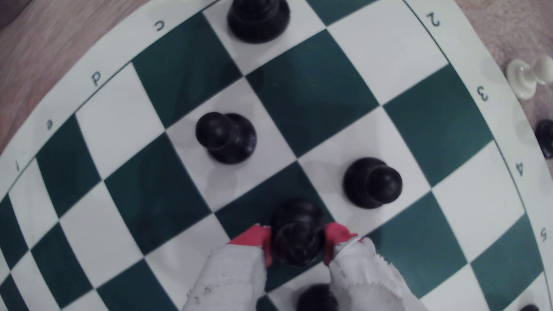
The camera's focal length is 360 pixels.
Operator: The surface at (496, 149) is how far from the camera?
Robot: ~0.125 meters.
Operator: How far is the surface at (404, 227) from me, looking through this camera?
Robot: ~0.126 meters.
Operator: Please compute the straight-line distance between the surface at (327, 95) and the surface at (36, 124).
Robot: ~0.146 meters.
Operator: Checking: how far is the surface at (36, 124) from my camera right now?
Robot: ~0.136 meters.
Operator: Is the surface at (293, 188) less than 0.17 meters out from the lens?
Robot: Yes.
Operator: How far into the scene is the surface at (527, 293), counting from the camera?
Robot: ~0.121 meters.
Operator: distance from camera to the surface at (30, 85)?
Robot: ~0.139 meters.
